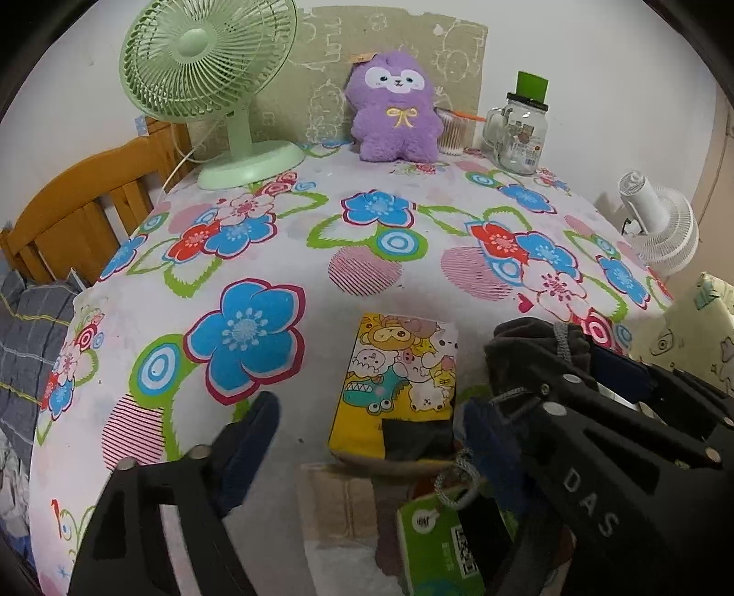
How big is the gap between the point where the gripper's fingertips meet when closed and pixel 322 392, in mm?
28

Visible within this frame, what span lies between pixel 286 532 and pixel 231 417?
66 millimetres

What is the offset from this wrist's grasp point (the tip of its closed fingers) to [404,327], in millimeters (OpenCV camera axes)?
(18, -31, 11)

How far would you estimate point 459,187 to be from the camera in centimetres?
31.6

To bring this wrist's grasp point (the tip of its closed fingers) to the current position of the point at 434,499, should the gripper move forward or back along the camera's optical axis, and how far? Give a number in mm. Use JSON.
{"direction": "back", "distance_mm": 38}

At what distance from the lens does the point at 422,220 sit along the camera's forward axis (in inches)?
10.06

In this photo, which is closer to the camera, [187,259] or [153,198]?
[187,259]

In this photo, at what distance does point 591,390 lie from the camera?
0.227 ft

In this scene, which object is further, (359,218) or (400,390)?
(359,218)

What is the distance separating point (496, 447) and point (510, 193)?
14.22 inches

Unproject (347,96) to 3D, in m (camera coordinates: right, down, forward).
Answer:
(-0.035, -0.352, 0.340)

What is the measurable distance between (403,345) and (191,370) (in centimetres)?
12.8

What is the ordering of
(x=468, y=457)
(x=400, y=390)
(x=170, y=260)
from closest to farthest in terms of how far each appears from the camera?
(x=468, y=457), (x=400, y=390), (x=170, y=260)

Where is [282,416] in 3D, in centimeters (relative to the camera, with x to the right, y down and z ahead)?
(-4.5, 4.9, 13.4)

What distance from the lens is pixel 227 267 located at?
0.682 ft

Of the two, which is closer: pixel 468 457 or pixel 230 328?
pixel 468 457

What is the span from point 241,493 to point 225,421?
0.075 meters

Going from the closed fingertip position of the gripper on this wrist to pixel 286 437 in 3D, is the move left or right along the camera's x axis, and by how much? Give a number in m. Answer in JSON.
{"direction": "left", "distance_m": 0.041}

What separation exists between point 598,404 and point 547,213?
0.328 meters

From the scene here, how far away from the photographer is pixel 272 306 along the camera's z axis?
18.1cm

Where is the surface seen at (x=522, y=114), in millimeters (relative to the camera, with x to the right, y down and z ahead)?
(242, -326, 309)

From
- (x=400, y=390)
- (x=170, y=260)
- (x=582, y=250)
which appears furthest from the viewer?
(x=582, y=250)

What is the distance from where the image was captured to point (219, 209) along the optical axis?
0.277 metres

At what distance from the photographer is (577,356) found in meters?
0.109

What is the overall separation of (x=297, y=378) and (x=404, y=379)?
0.198ft

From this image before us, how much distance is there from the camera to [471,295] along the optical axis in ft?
0.626

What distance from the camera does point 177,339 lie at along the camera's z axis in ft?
0.526
